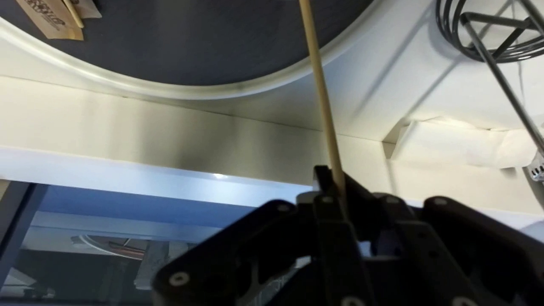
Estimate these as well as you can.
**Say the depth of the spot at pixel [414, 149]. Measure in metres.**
0.480

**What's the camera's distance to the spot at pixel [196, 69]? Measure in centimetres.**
37.7

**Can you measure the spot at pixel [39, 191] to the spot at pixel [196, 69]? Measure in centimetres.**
37.6

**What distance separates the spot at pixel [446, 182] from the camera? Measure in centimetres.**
51.1

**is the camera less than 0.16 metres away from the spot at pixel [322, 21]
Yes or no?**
No.

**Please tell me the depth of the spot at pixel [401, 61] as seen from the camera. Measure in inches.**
15.0

